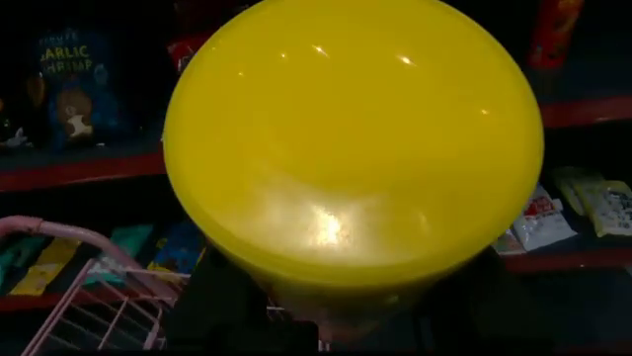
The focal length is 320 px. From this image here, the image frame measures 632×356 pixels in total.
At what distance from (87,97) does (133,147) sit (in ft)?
0.575

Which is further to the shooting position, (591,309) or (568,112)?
(591,309)

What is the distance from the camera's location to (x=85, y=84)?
2.334 ft

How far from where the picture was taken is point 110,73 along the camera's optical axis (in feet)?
2.352

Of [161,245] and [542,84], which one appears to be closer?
[542,84]

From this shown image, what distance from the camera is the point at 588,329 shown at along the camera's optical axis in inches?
40.13

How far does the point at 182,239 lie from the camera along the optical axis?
102.4cm

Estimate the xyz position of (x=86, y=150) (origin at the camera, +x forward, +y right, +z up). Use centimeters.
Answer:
(70.2, -51.5, 7.4)

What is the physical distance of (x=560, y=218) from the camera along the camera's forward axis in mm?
831

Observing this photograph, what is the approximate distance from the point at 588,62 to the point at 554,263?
466 millimetres

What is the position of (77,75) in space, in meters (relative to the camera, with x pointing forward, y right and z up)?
(0.709, -0.541, 0.244)

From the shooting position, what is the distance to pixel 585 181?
0.903 meters

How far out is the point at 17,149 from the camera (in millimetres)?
736

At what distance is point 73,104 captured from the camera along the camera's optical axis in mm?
716

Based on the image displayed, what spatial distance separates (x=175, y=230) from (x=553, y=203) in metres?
1.123

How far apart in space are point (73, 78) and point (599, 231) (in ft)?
4.299

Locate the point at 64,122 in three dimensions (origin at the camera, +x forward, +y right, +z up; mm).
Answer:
(725, -583, 143)

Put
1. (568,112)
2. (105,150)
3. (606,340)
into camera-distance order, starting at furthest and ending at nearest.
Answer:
(606,340)
(105,150)
(568,112)

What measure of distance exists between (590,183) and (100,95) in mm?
1285

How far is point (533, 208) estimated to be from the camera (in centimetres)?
84.0

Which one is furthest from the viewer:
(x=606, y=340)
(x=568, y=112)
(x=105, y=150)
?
(x=606, y=340)

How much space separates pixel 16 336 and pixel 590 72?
6.741 ft

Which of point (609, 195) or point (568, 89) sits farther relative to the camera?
point (609, 195)
